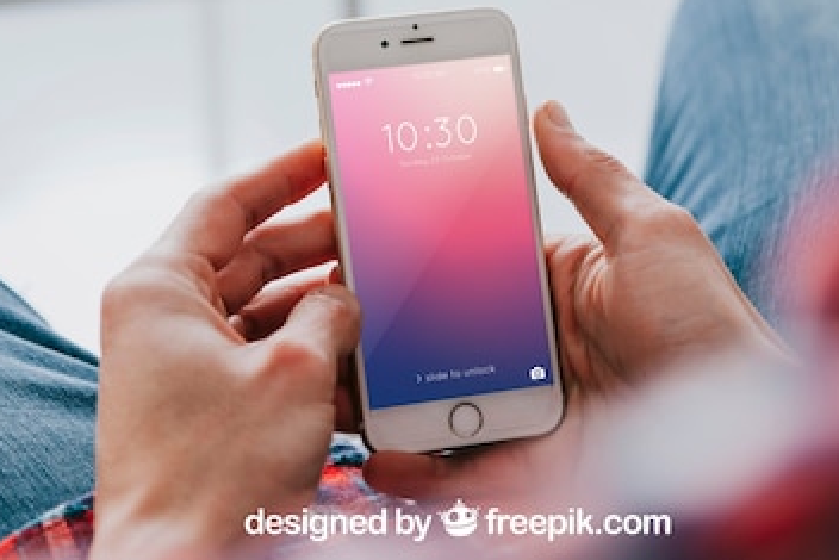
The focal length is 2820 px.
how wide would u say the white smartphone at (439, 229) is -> 2.6in
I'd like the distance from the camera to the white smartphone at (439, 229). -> 36.9in
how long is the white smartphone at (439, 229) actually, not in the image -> 5.6in
